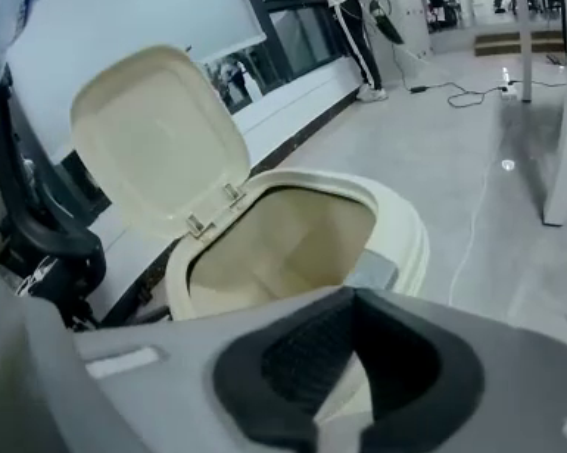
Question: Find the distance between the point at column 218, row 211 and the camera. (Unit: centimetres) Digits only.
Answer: 32.4

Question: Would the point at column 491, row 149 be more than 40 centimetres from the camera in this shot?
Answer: yes

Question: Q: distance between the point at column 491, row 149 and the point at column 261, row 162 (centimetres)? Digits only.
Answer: 120.8

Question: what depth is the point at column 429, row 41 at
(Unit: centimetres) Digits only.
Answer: 150.5

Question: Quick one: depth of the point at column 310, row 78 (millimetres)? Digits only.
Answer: 1447

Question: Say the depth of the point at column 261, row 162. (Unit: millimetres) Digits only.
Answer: 1346

